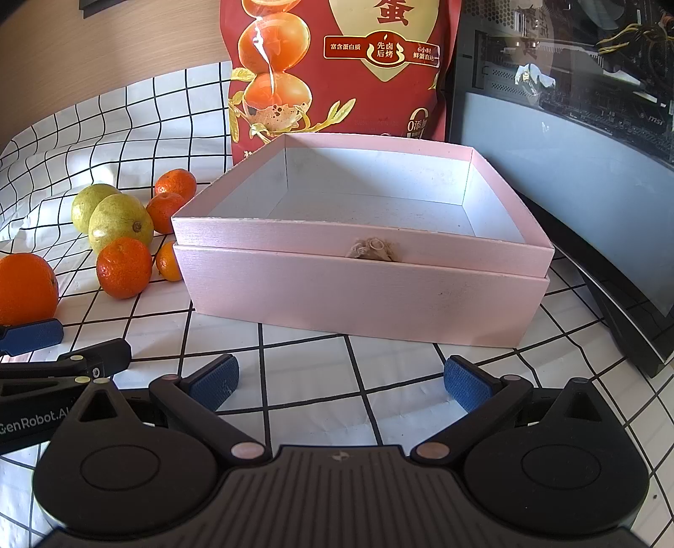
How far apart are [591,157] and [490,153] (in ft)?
0.45

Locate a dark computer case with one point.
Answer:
(590, 126)

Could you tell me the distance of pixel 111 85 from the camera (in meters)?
0.28

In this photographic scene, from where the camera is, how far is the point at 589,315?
18.0 centimetres

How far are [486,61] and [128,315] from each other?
0.48 meters

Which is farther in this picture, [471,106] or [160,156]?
[160,156]

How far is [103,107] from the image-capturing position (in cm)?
29.7

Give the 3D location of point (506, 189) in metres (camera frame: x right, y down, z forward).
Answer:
(0.115, -0.065, 0.190)

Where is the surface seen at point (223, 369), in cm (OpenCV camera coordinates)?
(-4.6, 3.4, 11.5)

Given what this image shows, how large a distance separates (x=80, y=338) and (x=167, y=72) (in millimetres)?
354

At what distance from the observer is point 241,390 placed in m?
0.14

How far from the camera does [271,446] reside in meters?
0.12

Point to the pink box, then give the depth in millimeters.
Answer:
(362,290), 152 millimeters

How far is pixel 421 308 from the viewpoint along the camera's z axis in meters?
0.15

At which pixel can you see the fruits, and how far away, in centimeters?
(124, 266), 17.9 centimeters

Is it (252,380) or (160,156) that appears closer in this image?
(252,380)

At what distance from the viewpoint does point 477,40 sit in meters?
0.28

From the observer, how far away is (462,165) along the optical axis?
282 mm

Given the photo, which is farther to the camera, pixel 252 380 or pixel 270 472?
pixel 252 380

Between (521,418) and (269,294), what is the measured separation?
132 millimetres
